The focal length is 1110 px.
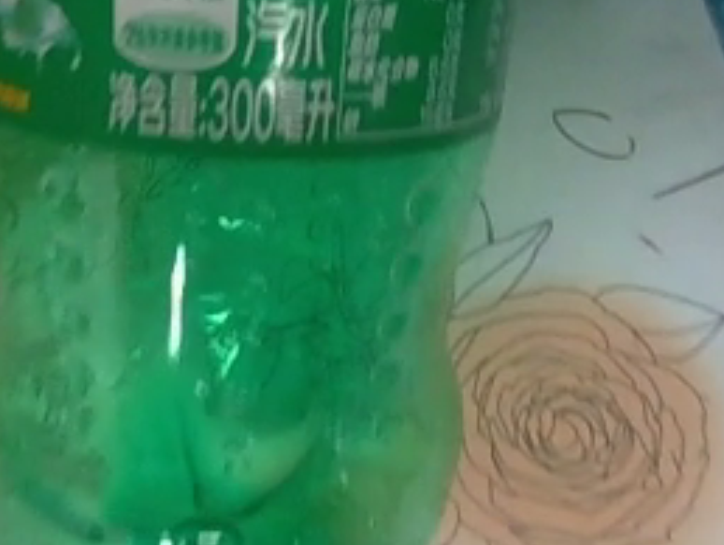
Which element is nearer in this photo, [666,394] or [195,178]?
[195,178]

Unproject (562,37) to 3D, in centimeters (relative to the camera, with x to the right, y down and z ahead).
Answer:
(2.5, -3.0, 14.4)

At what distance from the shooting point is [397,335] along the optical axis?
0.118m

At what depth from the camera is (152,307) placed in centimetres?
10.6

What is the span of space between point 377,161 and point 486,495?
0.261 ft

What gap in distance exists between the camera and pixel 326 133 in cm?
10.1

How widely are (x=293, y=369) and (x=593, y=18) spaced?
0.063 metres

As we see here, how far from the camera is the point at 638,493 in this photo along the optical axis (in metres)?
0.162

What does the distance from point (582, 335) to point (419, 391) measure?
0.130ft

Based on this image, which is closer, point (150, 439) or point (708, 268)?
point (150, 439)

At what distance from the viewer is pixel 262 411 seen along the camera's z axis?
4.35 inches

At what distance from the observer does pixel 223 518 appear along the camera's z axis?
113mm

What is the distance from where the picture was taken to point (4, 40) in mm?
100

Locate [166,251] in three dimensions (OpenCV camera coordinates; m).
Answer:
(-0.019, -0.002, 0.104)

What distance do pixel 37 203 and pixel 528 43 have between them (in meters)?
0.070

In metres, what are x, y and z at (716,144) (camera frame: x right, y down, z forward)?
(0.043, -0.016, 0.143)

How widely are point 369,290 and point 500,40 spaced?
0.029 m

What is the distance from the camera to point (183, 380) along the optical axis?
108mm

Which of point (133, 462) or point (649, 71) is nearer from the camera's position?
point (133, 462)

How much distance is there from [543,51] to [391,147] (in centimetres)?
4.8

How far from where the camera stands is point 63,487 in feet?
0.377
